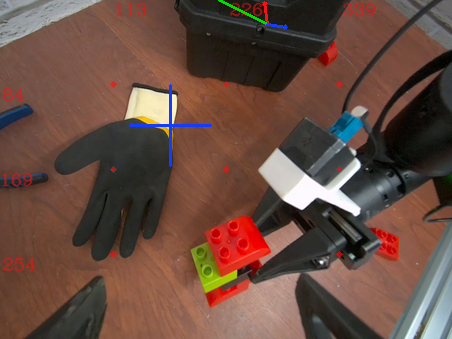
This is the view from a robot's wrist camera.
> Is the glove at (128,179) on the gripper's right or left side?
left
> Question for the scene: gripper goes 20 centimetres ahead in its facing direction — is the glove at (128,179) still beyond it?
No
